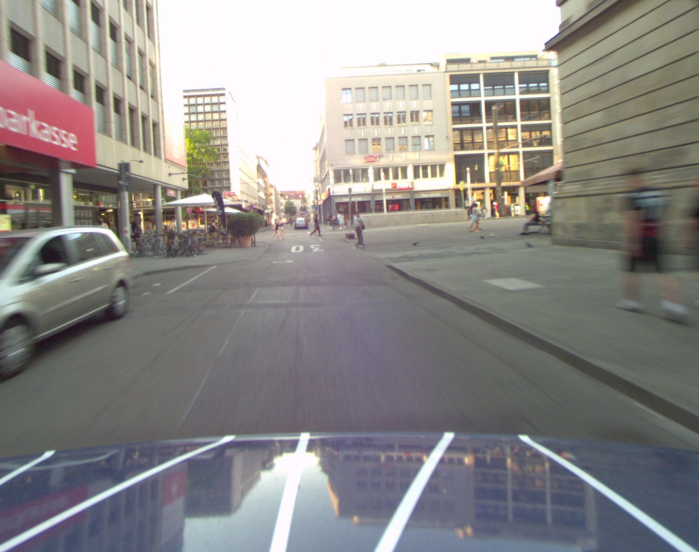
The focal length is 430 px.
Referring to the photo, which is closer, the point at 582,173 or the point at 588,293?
the point at 588,293

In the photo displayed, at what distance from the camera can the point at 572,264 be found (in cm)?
1097

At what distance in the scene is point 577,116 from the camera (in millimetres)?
12926

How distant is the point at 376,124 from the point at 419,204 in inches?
510

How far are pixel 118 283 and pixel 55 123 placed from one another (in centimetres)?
717

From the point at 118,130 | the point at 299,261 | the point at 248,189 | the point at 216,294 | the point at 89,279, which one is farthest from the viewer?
the point at 248,189

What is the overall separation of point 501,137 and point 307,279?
55.3 meters

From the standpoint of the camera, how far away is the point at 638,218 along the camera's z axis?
5.23 meters

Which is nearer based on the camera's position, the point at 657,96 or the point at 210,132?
the point at 657,96

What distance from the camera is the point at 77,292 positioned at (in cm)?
560

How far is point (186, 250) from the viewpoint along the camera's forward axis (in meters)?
17.4

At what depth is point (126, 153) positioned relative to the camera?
1817 centimetres

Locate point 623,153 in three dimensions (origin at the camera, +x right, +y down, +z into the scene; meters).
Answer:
(6.94, -3.21, 11.42)

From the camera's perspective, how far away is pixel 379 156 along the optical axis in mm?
52127

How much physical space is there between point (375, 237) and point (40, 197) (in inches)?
717

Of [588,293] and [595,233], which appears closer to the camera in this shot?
[588,293]

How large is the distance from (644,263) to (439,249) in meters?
12.1

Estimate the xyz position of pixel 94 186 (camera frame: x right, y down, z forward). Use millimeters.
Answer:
(-14089, -4883, 21627)

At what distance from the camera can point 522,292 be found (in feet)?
27.3

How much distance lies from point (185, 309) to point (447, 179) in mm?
49713

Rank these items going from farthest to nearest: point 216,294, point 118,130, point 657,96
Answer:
point 118,130 → point 657,96 → point 216,294

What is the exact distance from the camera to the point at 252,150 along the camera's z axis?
232 feet

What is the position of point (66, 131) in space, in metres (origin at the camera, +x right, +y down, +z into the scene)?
(-8.34, -4.22, 11.27)
